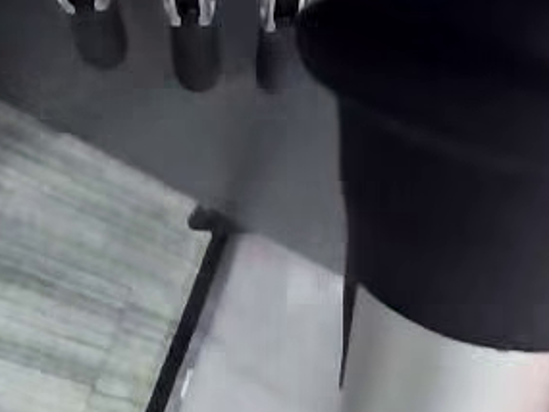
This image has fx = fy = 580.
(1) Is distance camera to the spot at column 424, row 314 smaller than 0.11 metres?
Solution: yes
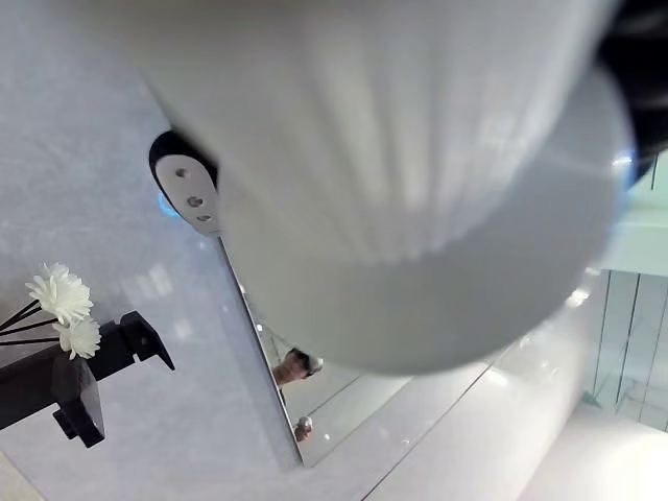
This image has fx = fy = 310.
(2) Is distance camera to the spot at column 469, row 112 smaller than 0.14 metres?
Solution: yes
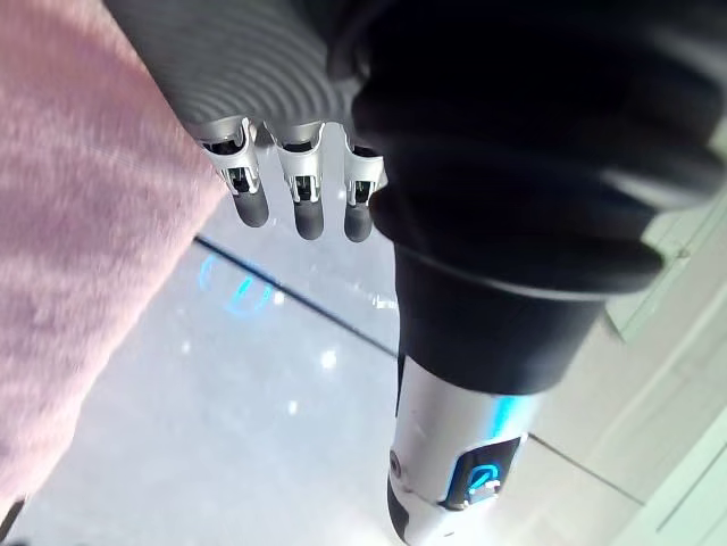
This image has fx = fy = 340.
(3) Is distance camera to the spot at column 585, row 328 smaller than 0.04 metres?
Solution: no
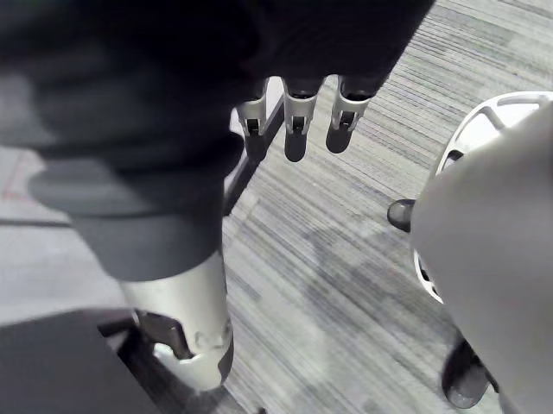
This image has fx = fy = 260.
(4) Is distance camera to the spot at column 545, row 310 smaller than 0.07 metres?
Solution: no
